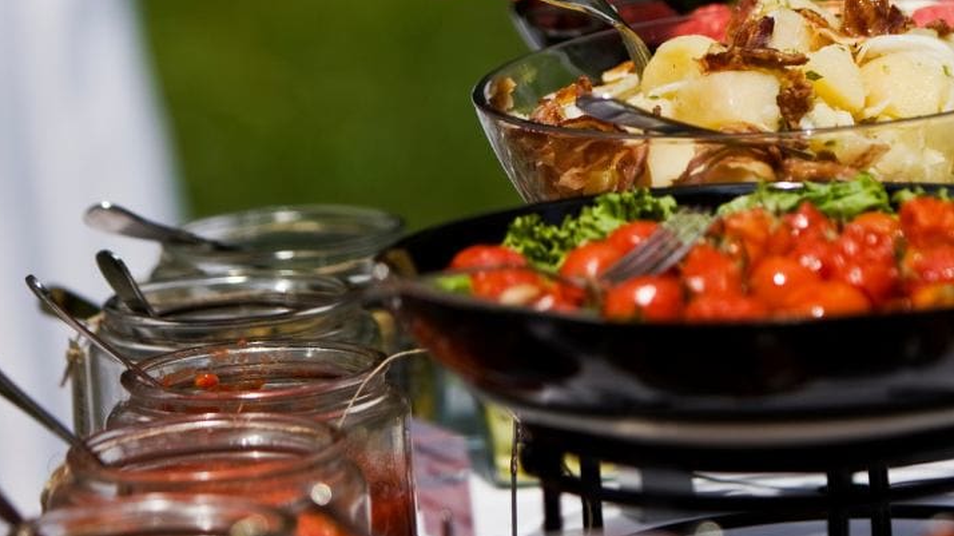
From the camera, how far is the jar of red relish at (221, 464)? (Unit: meters)
1.15 m
Depth to the spot at pixel (869, 122), please. (Unit: meters)
1.31 m
Depth check: is the spot at pixel (739, 75) in front of the spot at pixel (572, 361) from the camera's point of view? Answer yes or no.
No
At what distance from the camera does the spot at pixel (795, 94) appear? (Unit: meters)
1.33 m
